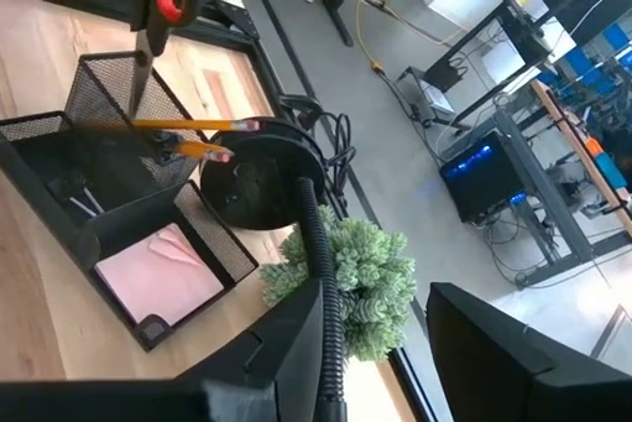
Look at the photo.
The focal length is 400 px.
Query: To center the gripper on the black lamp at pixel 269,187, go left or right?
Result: That's left.
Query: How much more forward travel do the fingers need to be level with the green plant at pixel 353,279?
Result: I'd say 18.7 cm.
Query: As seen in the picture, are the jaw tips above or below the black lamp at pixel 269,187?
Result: In the picture, the jaw tips are below the black lamp at pixel 269,187.
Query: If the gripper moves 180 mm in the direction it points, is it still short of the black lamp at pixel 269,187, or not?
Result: yes
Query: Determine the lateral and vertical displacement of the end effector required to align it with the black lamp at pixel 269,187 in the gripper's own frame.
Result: To center the black lamp at pixel 269,187 on the tool axis, the gripper moves 8.2 cm to the left and 4.8 cm down.
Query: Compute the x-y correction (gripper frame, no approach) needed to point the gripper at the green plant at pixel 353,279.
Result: You'd move 0.2 cm to the left and 9.8 cm down.
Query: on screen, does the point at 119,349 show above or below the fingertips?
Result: The point at 119,349 appears below the fingertips in the photo.
